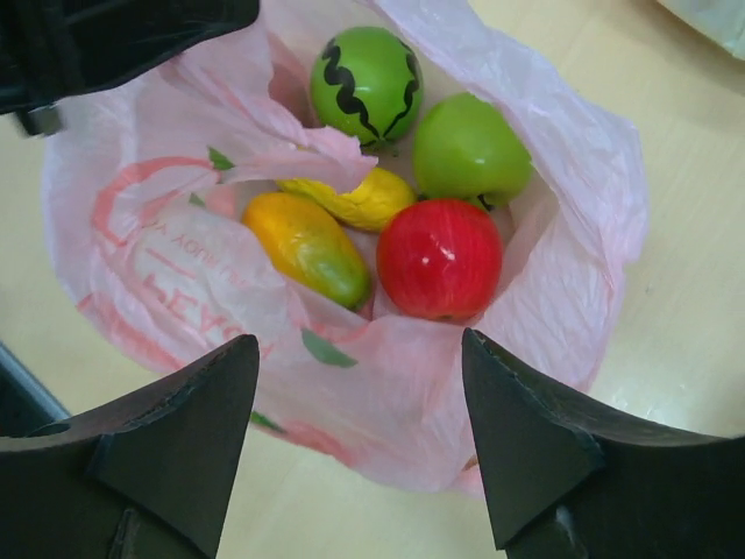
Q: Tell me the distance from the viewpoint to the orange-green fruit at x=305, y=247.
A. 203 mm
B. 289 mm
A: B
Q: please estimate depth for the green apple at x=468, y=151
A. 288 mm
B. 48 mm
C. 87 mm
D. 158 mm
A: A
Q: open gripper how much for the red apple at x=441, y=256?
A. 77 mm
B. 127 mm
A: A
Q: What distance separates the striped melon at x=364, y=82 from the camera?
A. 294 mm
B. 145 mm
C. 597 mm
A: A
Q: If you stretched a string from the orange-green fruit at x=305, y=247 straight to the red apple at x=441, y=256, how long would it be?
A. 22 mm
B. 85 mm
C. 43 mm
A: B
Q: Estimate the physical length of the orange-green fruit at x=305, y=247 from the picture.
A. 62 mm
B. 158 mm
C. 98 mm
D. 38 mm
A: C
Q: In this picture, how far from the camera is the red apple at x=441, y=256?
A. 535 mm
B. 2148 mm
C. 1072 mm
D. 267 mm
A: D
